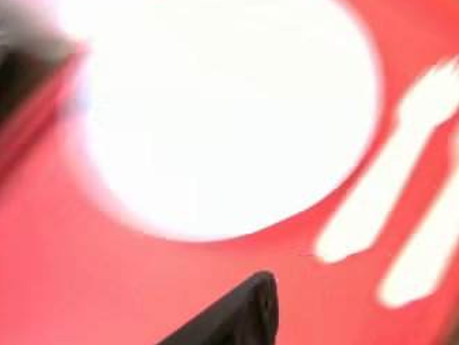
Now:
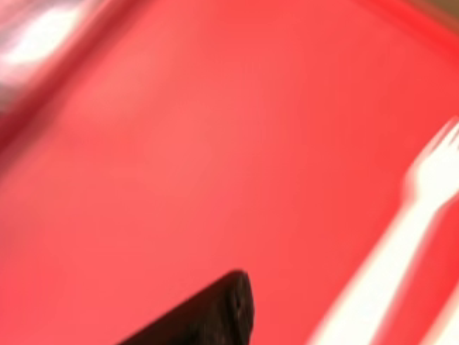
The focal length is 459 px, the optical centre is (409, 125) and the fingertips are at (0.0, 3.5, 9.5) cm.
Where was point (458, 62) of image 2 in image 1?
[448, 13]
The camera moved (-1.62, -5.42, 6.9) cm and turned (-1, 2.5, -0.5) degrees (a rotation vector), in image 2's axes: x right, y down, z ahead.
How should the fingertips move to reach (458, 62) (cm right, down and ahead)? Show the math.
Same point in image 1: (448, 13)
Lens distortion: small
Without the rotation = (448, 13) rotated by (1, -2.5, 0.5) degrees = (429, 5)
Disparity in y = 5 - 62 = -57 px
Pixels from centre = 5 - 125 = -120 px
Depth = (focal length × move down - pixels from centre × move ahead) / disparity = (459 × (-5.42) - (-120) × 6.9) / (-57) = (-2487.78 - (-828)) / (-57) = -1659.78 / (-57) = 29.1 cm
Right of the camera = (x - centre x) × depth / focal length = (458 - 409) × 29.1 / 459 = 3.1 cm
Down from the camera = (y - centre y) × depth / focal length = (62 - 125) × 29.1 / 459 = -4.0 cm
Offset = (right, down, depth) - fingertips = (3.1, -4.0, 29.1) - (0.0, 3.5, 9.5) = (3.1, -7.5, 19.6) cm
Between the fingers? no
